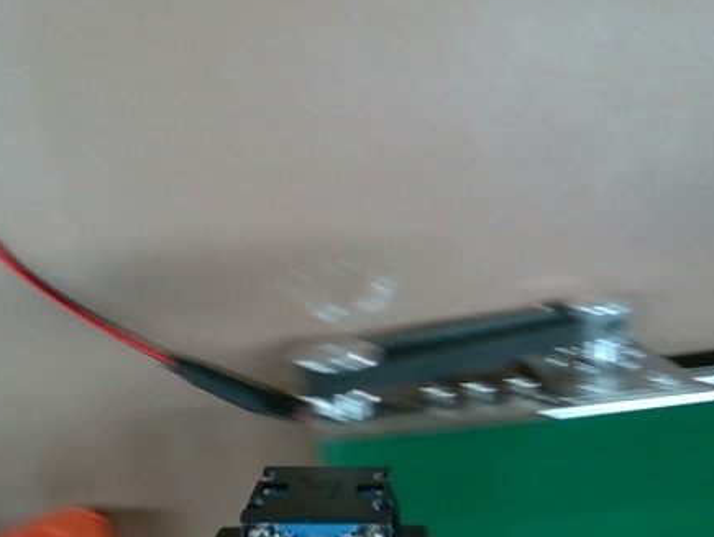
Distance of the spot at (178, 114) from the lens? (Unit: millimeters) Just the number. 261
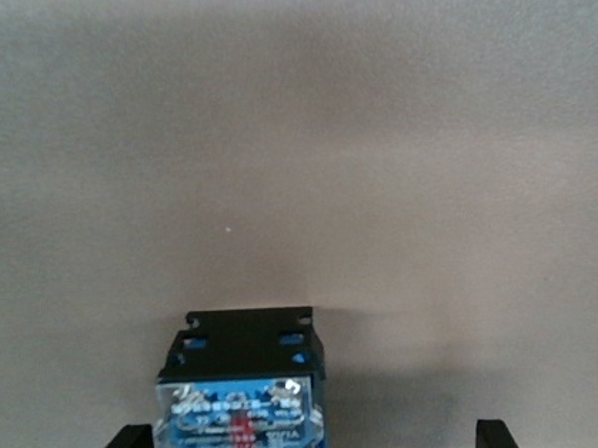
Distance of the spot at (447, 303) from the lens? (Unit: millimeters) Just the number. 139
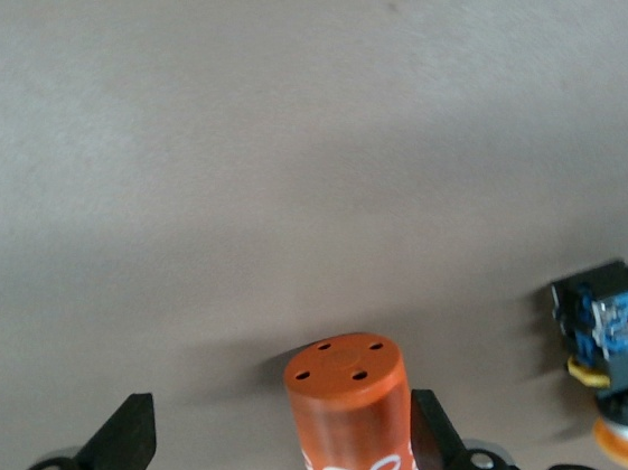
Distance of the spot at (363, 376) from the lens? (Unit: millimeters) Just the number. 148
